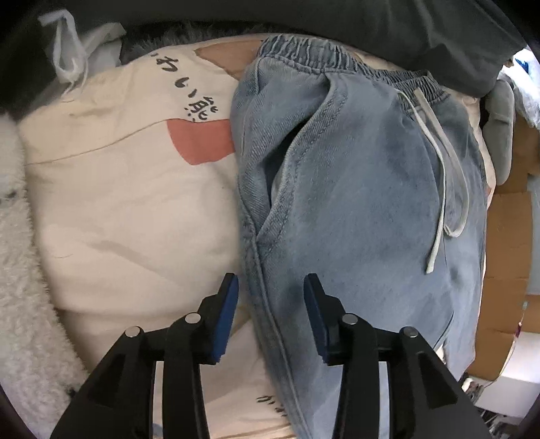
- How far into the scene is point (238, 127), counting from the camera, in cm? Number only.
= 13.3
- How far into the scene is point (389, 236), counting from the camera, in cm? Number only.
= 15.8
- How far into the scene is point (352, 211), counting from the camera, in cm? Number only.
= 14.4
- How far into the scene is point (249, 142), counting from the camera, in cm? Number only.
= 11.7
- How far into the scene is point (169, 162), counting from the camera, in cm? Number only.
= 12.4
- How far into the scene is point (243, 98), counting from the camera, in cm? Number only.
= 13.1
